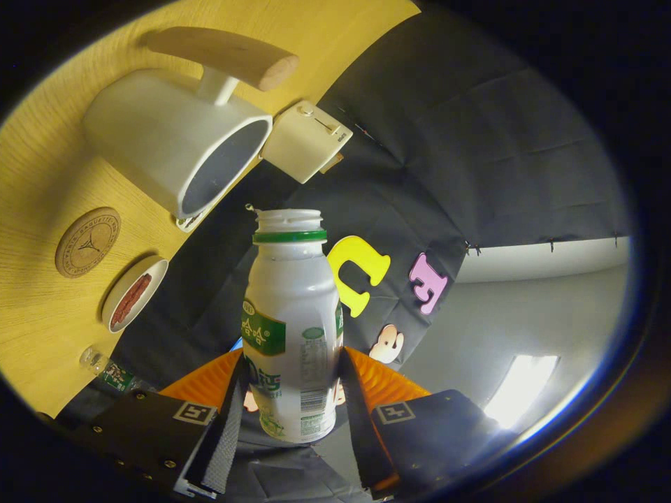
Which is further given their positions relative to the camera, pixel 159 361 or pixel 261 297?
pixel 159 361

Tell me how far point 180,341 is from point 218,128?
0.896m

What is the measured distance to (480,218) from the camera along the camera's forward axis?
4.267 feet

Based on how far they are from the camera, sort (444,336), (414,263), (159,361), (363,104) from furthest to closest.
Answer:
(444,336), (414,263), (363,104), (159,361)

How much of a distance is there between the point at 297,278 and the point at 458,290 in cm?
292.1

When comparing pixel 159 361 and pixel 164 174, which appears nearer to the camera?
pixel 164 174

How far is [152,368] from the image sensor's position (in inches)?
22.36

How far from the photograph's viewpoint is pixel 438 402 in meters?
0.066

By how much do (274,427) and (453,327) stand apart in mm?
2554

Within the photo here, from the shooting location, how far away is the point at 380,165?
45.36 inches

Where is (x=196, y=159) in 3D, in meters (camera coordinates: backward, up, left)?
(-0.066, 0.040, 0.049)

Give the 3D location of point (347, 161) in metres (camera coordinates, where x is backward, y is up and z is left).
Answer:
(-1.044, 0.506, -0.071)

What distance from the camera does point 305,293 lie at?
0.101m

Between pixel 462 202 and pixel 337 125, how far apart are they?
42.43 inches

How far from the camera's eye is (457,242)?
1.536m

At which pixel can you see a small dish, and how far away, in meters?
(134, 293), 0.296 meters

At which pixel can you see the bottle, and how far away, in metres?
[293,328], 0.097 metres

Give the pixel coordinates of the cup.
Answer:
(174, 140)

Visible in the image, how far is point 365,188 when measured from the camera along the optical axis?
43.13 inches

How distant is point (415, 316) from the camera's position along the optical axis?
4.242 ft

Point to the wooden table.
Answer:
(19, 210)

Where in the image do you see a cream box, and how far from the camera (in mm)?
(307, 142), 476 mm

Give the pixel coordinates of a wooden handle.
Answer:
[226, 56]
